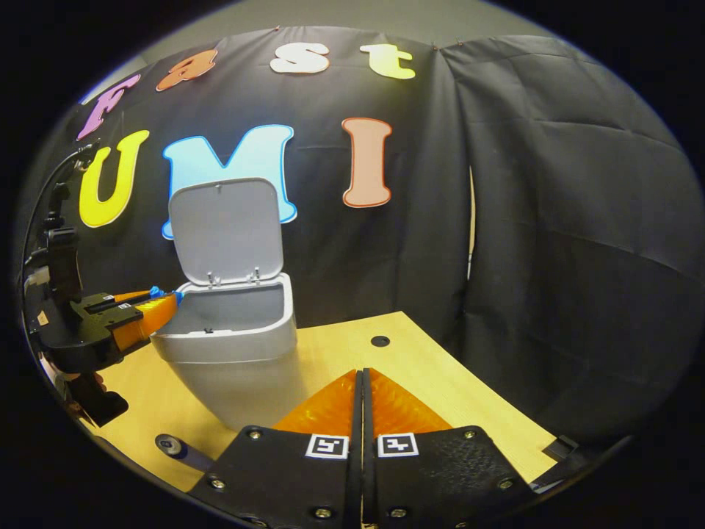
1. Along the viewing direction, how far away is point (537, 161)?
37.6 centimetres
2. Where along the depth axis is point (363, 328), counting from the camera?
68.9 centimetres
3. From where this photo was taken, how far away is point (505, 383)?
50.7 centimetres
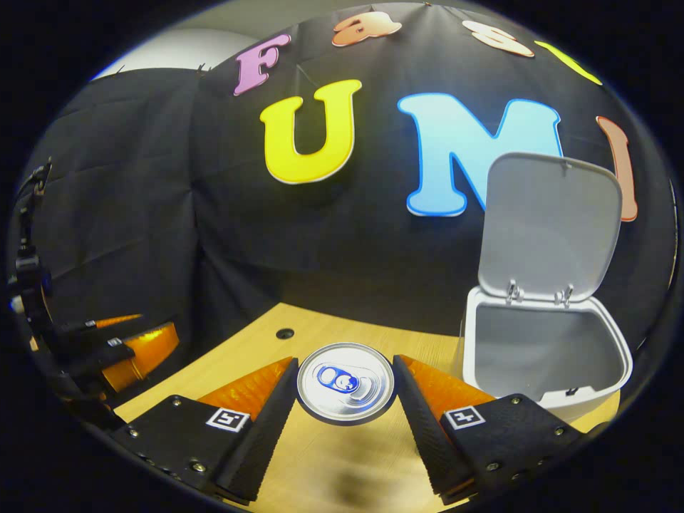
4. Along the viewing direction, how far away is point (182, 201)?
61.8 centimetres
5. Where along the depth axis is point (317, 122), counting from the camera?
43.6 centimetres
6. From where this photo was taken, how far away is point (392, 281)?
51.0 centimetres
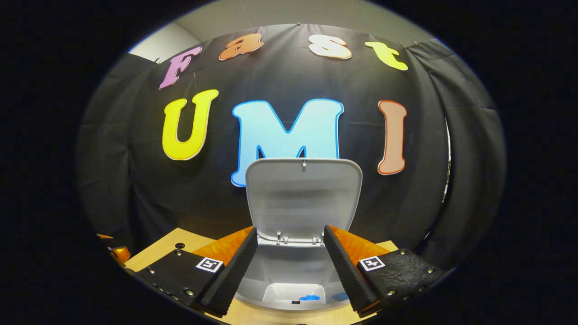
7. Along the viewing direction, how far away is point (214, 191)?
45.1 centimetres
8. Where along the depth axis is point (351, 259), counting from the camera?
7.5 centimetres
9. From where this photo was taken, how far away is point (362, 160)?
41.1 centimetres
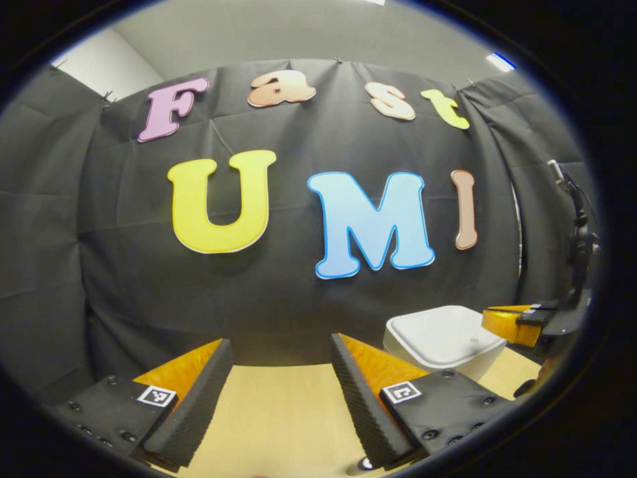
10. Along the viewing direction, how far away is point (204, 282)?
59.1 centimetres
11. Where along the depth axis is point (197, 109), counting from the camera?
62.6 centimetres
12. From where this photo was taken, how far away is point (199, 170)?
60.2 centimetres
